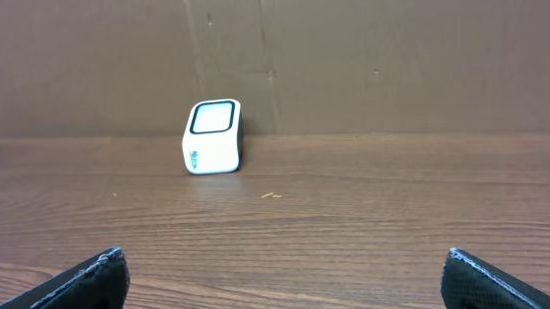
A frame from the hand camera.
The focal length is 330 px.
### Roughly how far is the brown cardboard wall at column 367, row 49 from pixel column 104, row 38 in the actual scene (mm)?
519 mm

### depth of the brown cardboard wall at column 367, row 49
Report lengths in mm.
542 mm

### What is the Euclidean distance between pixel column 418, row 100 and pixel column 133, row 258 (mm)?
498 mm

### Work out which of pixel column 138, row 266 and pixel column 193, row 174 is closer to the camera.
Pixel column 138, row 266

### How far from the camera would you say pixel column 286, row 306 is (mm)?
301 mm

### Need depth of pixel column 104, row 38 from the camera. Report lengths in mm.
659 mm

